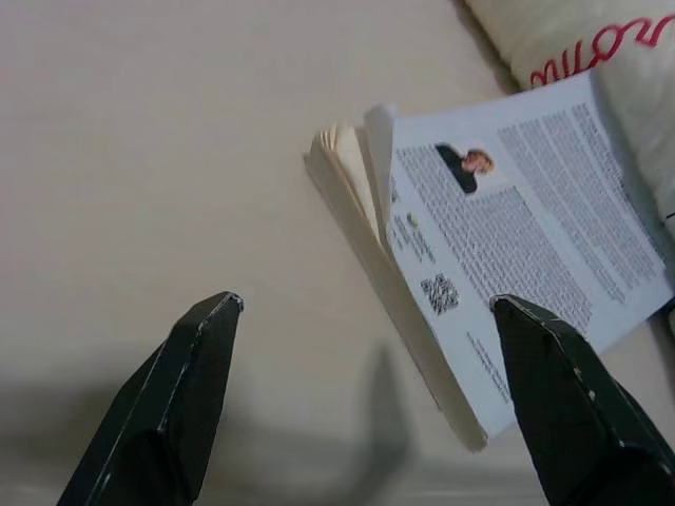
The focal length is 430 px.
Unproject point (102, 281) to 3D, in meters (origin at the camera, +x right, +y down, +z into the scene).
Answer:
(-0.076, 0.010, 0.135)

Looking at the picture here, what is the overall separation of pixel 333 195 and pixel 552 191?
0.412 ft

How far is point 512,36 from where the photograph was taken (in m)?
0.311

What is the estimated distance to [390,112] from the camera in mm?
187

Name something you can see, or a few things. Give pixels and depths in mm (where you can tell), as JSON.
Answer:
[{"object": "beige bed", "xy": [157, 137]}, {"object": "book", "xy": [506, 252], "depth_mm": 196}]

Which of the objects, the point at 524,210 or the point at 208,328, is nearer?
the point at 208,328

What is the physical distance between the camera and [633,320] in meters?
0.217

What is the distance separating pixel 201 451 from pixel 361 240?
0.117 metres

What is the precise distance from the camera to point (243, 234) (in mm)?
164

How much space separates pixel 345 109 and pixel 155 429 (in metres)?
0.194

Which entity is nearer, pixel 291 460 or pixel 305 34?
pixel 291 460

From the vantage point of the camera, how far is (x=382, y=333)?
16.3cm

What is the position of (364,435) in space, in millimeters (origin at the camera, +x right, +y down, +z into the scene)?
(8, 64, 147)

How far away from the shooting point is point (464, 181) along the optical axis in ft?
0.679

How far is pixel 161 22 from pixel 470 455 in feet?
0.786

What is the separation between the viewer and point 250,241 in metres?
0.163

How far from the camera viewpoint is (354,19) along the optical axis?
28.3 cm
